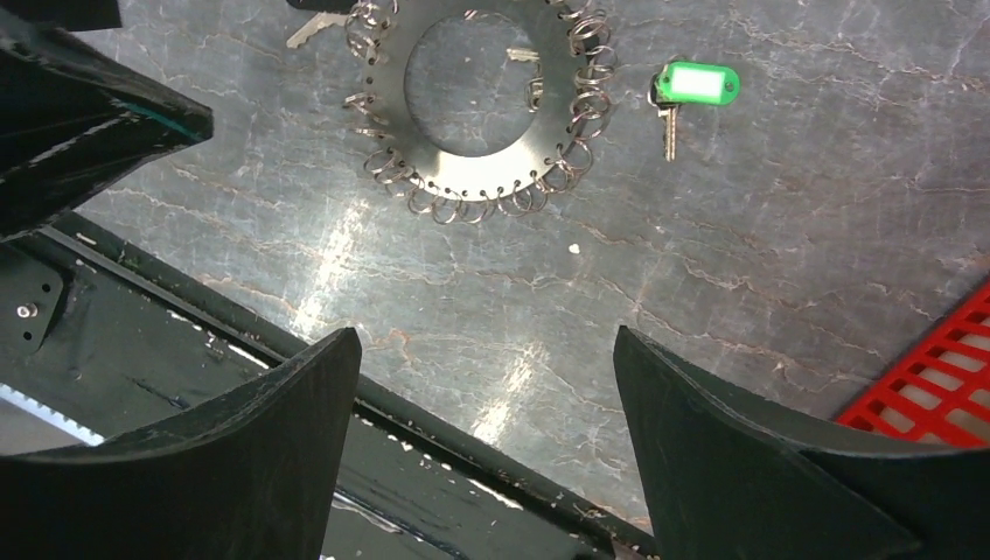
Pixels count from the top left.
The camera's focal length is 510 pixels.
physical length of the green key (centimetres) = 5
the green key grip opening (centimetres) = 2
sensor-to-red basket distance (centimetres) = 28
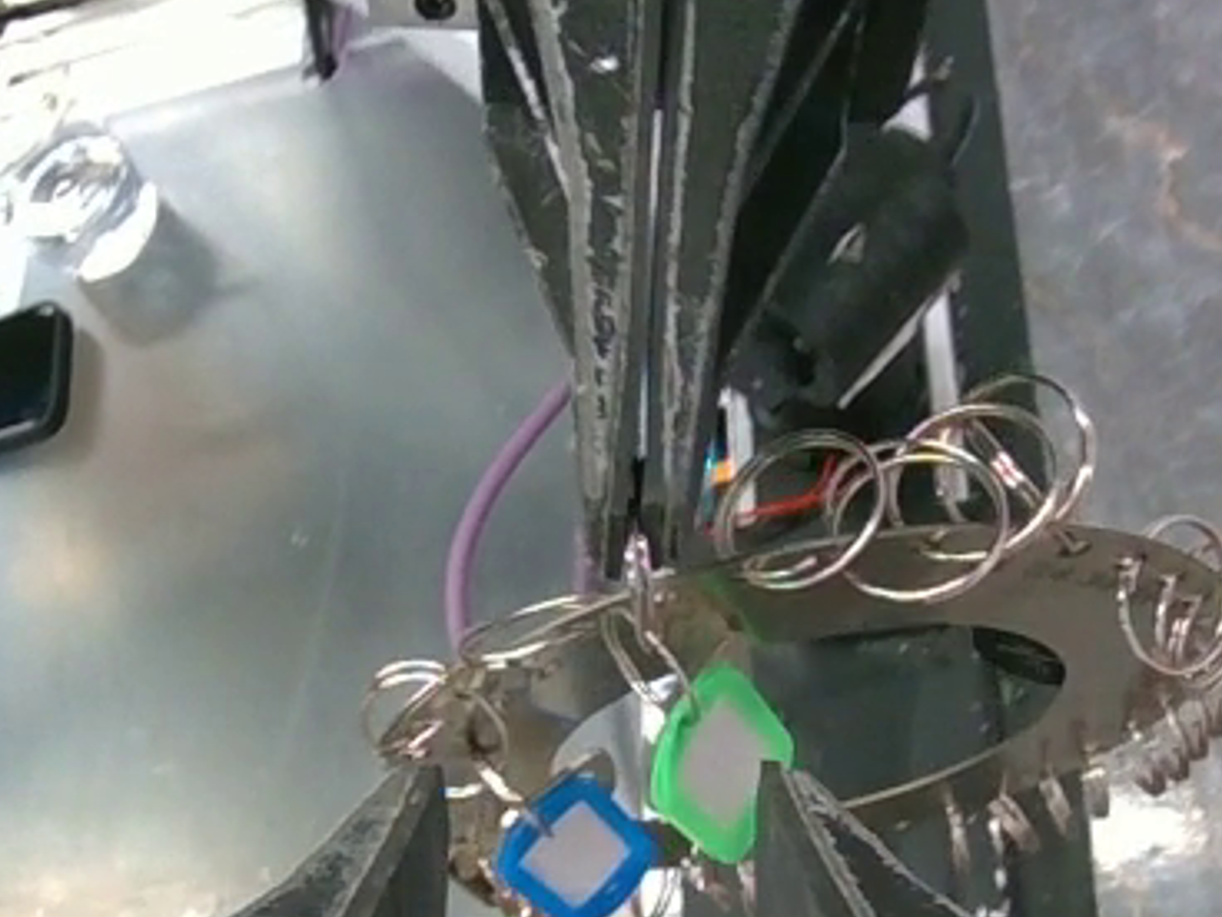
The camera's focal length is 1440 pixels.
sensor-to-blue tag distance (centimetres) = 18
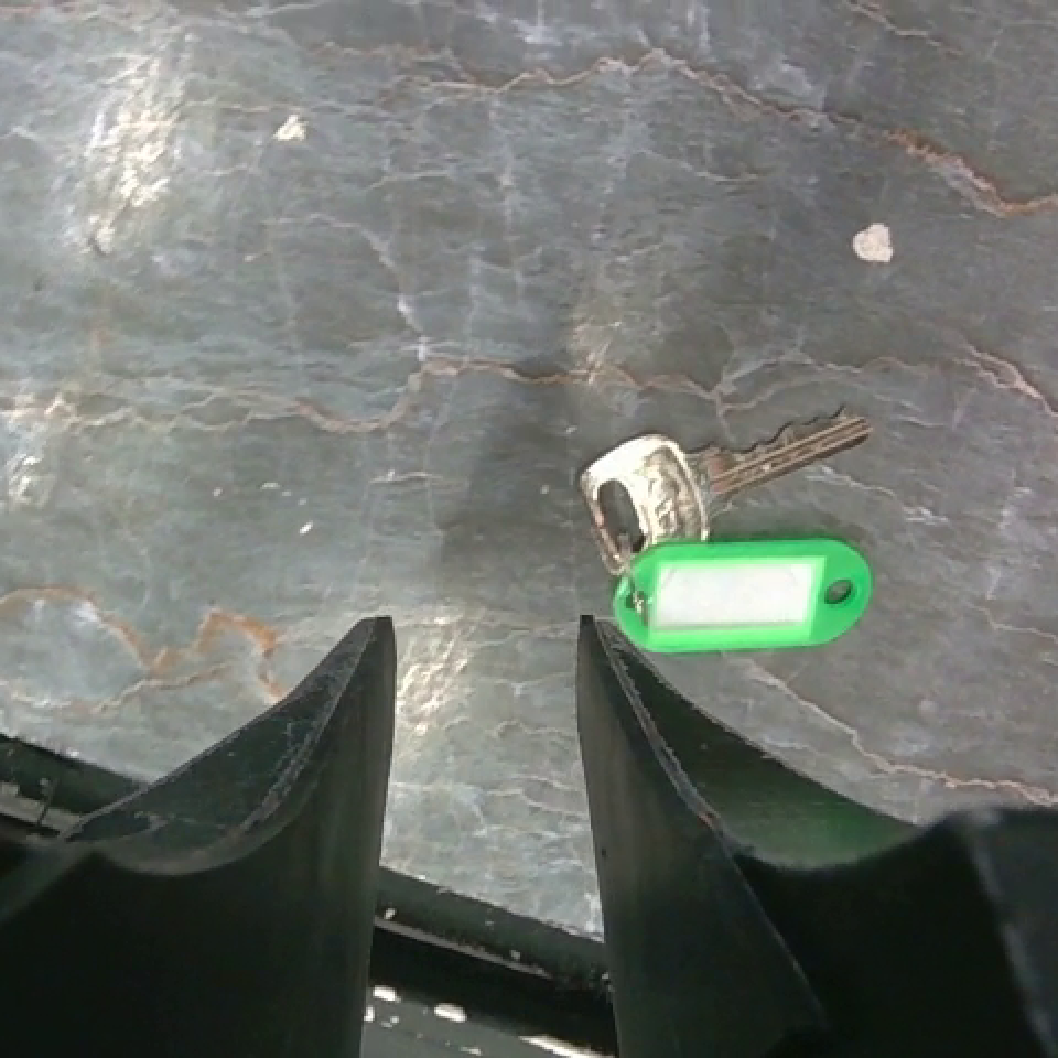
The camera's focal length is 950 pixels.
sensor-to-green key distance (centimetres) = 18
